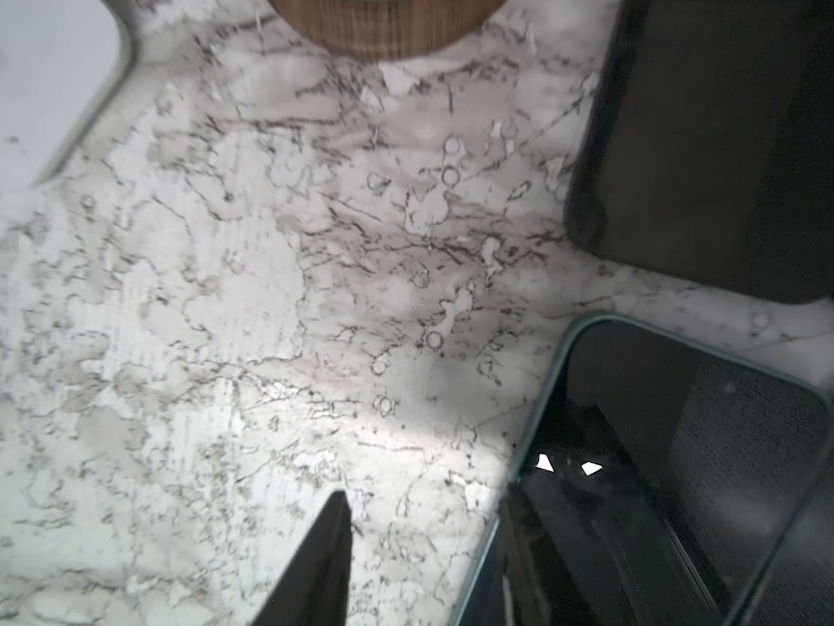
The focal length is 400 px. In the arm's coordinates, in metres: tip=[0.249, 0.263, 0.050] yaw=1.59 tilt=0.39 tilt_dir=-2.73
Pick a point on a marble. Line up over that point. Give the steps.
Marble: at (262, 315)
Spot straight below the gripper: (425, 439)
Error right in the image ≈ -0.054 m
Error up in the image ≈ 0.037 m
Image right, in the arm's axes = (cos(yaw), sin(yaw)) = (cos(1.59), sin(1.59)) = (-0.019, 1.000)
Image up, in the arm's axes = (-sin(yaw), cos(yaw)) = (-1.000, -0.019)
Move = error right × image right + error up × image up = -0.054 × (-0.019, 1.000) + 0.037 × (-1.000, -0.019) = (-0.036, -0.055) m
Target = tip + move = (0.249, 0.263) + (-0.036, -0.055) = (0.213, 0.208) m
Length of the move = √((-0.036)² + (-0.055)²) = 0.066 m
Lined up already (within 0.02 m)? 0.066 ≥ 0.02, so no
